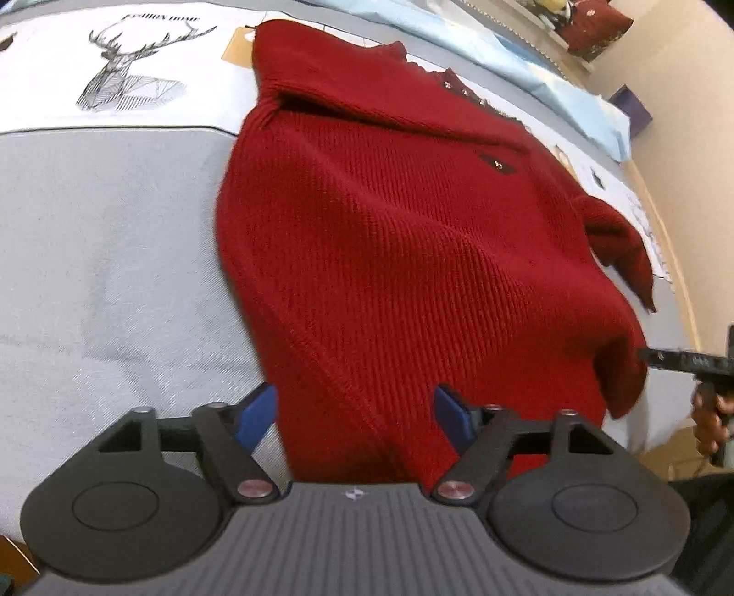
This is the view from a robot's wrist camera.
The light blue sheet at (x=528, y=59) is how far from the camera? 753 millimeters.
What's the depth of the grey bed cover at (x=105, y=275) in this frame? 181 millimeters.
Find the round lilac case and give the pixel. Not in view.
